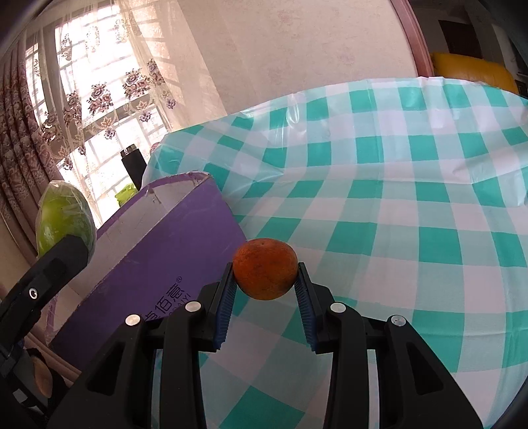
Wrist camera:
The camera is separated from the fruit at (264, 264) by 10.3 cm.
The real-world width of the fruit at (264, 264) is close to 3.5 cm.
